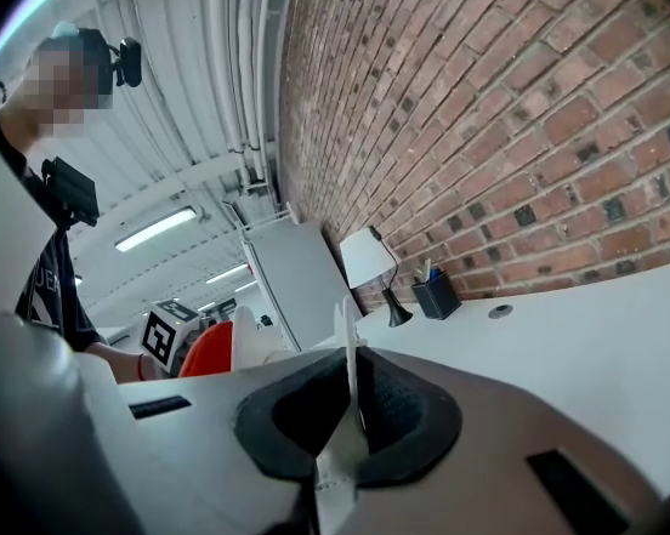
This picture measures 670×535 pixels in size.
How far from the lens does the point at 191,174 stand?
1719 millimetres

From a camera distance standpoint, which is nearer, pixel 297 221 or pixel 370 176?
pixel 370 176

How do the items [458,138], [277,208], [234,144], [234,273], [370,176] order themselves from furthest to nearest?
[234,273] → [277,208] → [234,144] → [370,176] → [458,138]

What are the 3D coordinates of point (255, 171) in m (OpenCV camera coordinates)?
(-0.981, -1.141, 1.982)

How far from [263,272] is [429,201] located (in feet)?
3.54

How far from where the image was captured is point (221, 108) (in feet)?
4.21

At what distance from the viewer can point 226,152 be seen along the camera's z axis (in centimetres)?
182.8

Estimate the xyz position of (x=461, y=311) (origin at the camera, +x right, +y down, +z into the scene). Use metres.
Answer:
(0.358, 0.130, 0.445)

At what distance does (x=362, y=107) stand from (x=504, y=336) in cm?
80.7

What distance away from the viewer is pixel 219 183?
2237 mm

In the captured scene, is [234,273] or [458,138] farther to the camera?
[234,273]

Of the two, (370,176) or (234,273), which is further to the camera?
(234,273)

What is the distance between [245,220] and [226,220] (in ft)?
1.99

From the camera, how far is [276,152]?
1929 mm

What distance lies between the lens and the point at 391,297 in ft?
2.17

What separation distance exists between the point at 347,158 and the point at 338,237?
59.7 cm

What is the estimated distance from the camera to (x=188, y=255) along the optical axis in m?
3.39

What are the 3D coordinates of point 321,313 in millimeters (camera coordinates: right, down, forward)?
(-98, 319, 1252)

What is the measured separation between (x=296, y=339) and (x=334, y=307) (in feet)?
1.09

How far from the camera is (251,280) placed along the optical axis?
4.49m

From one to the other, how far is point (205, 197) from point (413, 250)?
2.94 meters

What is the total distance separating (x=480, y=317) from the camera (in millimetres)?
363

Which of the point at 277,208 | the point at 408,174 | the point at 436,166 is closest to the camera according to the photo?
the point at 436,166
